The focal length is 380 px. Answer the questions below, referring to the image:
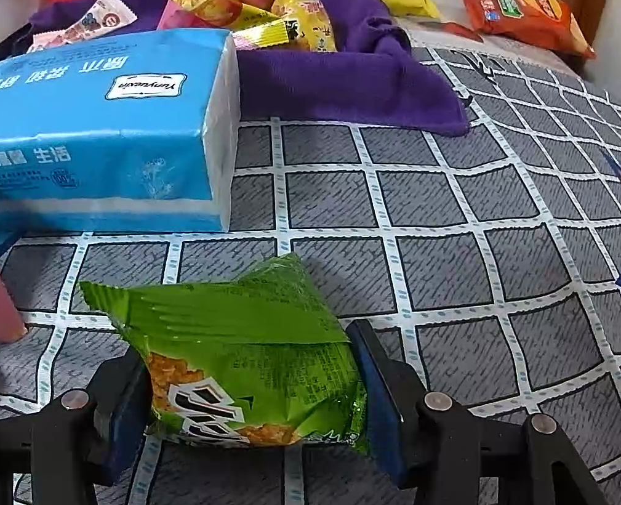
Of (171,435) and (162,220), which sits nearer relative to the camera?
(171,435)

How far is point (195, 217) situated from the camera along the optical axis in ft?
0.445

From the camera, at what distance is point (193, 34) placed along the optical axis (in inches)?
5.44

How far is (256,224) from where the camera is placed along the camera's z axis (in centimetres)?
15.2

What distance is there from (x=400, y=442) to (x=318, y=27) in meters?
0.232

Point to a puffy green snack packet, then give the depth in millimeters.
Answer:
(244,341), 85 millimeters

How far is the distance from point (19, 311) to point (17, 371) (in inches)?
1.05

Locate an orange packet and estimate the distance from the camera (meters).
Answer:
[520, 8], 0.330 meters

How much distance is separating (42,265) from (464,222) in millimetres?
183

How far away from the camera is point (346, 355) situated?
9.8 centimetres

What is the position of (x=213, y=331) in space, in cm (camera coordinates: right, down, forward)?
(-2.2, 1.8, 8.2)

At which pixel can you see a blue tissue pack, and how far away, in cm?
[102, 132], 10.1 cm

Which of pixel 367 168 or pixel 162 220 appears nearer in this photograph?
pixel 162 220

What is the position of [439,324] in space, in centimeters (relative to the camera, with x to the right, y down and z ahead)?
(4.7, 2.6, 13.0)

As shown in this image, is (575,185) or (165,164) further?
(575,185)

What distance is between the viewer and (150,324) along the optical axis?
76 mm

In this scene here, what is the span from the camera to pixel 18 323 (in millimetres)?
111

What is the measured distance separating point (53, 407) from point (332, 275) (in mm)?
102

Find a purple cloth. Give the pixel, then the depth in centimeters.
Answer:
[342,88], 18.4 centimeters

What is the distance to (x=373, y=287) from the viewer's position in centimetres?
13.8

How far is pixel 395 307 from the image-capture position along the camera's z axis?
134 mm
